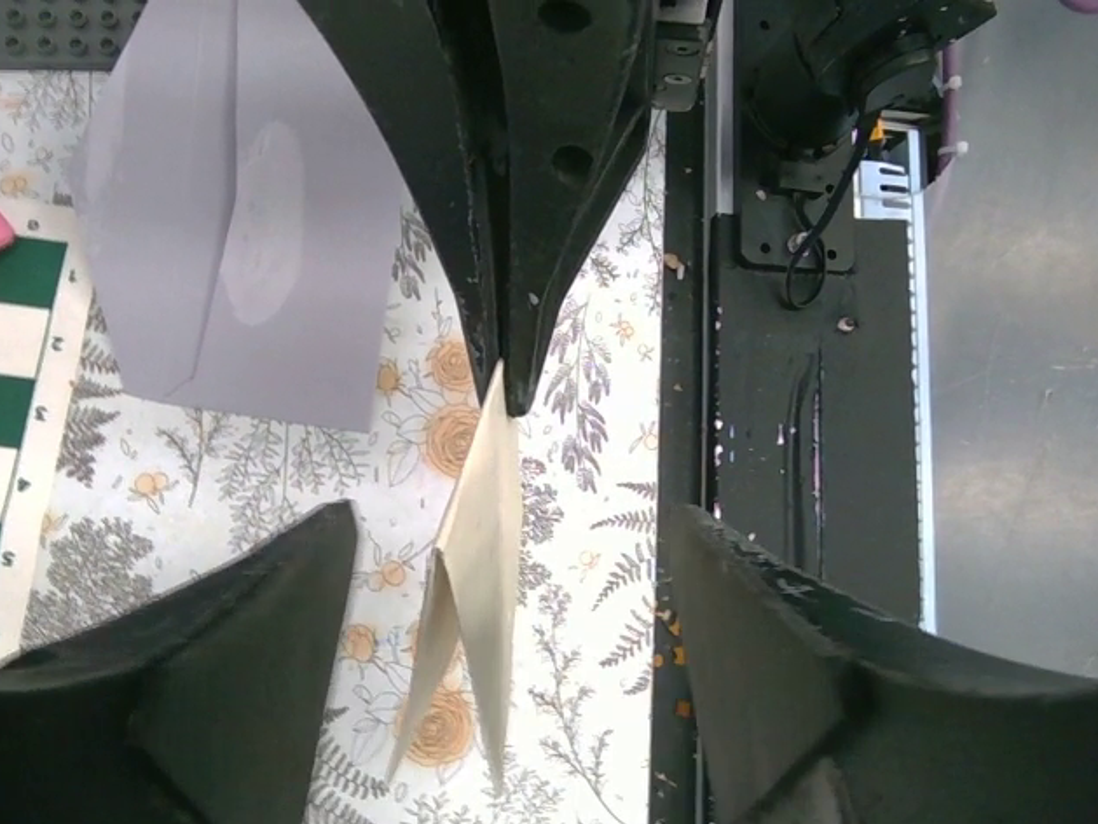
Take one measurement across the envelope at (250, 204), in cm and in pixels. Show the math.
True size ≈ 16.5 cm
Edge pixels: (71, 179), (399, 226)
Apparent size = √((399 - 71)² + (226 - 179)²) = 331 px
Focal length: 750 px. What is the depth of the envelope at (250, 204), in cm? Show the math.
Distance from the camera = focal length × true size / apparent size = 750 × 16.5 / 331 = 37.4 cm
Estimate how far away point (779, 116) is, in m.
0.42
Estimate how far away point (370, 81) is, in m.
0.12
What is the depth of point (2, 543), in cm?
37.2
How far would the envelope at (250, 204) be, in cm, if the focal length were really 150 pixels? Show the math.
Distance from the camera = focal length × true size / apparent size = 150 × 16.5 / 331 = 7.5 cm
